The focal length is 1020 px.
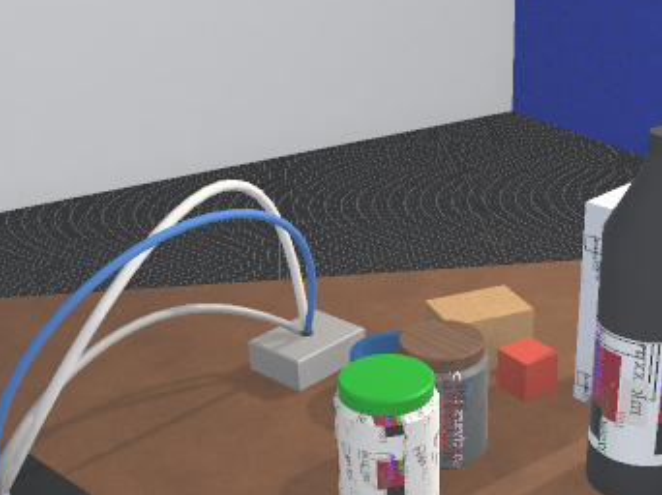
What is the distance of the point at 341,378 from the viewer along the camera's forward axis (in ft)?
2.575

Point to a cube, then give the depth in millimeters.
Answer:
(527, 368), 990 millimeters

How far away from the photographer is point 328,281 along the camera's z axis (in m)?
1.303

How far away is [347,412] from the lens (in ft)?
2.525

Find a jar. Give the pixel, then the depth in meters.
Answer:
(388, 451), 0.762 meters

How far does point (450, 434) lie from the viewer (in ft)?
2.899

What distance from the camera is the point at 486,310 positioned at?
1.057 metres

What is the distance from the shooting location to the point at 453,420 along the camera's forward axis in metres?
0.879

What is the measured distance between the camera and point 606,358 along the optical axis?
2.668 feet

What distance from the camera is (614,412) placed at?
82.0cm
